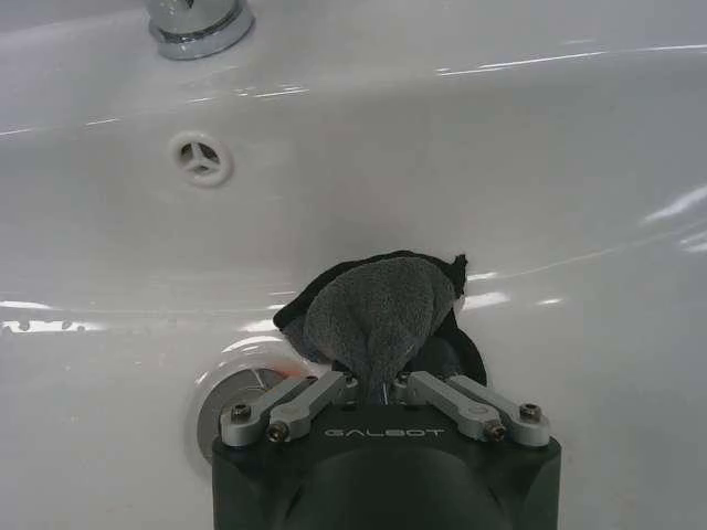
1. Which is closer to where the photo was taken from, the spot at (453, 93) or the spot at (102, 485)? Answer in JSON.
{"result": "spot at (453, 93)"}
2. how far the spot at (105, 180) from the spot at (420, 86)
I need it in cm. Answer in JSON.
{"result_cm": 16.3}
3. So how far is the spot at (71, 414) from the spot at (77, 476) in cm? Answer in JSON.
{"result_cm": 3.7}
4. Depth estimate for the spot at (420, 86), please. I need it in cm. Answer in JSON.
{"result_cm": 18.6}
